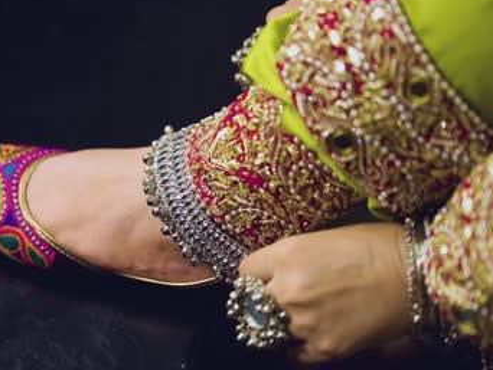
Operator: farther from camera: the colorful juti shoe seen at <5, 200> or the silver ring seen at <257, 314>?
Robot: The colorful juti shoe.
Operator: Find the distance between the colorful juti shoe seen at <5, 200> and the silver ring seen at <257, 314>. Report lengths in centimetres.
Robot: 24.6 cm.
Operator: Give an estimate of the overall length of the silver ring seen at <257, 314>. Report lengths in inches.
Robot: 1.7 in.
